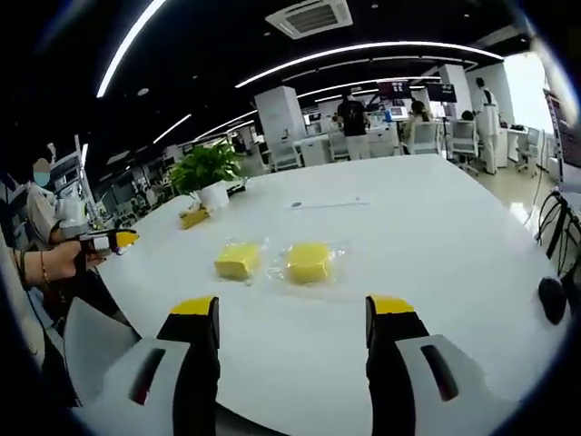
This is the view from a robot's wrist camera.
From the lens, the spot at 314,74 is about 4.646 m away.
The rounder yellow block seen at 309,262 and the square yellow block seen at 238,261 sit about 0.150 m from each other.
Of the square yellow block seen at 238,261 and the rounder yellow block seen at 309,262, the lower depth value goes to the rounder yellow block.
